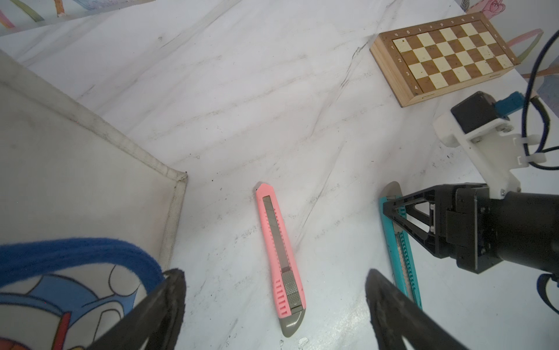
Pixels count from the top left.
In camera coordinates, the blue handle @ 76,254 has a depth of 3.6 inches.
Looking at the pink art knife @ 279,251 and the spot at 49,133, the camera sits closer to the spot at 49,133.
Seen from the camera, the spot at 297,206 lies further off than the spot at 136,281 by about 2.9 inches.
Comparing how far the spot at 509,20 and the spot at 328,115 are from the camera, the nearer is the spot at 328,115.
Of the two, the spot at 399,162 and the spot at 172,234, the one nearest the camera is the spot at 172,234.
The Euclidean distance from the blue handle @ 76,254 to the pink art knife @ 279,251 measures 7.1 inches.
